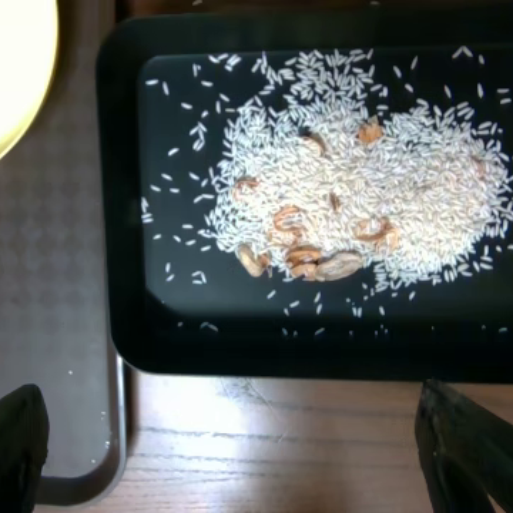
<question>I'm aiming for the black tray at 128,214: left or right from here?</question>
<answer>Pretty sure it's left.</answer>
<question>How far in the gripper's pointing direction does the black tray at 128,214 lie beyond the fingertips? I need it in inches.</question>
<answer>The black tray at 128,214: 7.3 inches.</answer>
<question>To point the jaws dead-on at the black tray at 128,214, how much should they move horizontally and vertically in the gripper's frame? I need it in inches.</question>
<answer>It's 2.2 inches left and 0.8 inches down.</answer>
